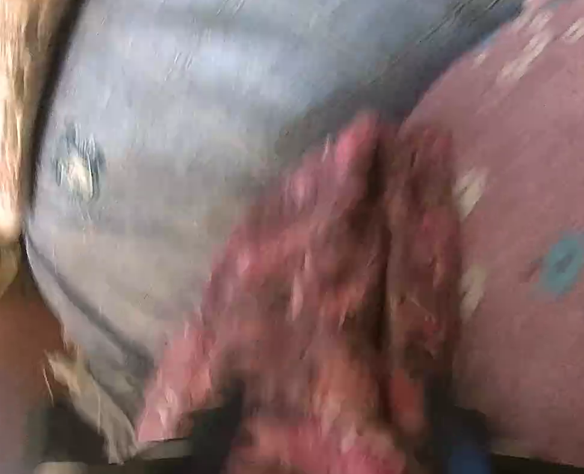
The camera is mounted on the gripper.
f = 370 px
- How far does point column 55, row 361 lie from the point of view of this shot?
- 32.4in
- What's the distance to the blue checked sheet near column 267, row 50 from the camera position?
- 12.3in
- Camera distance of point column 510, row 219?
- 4.7in
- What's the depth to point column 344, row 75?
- 11.7in
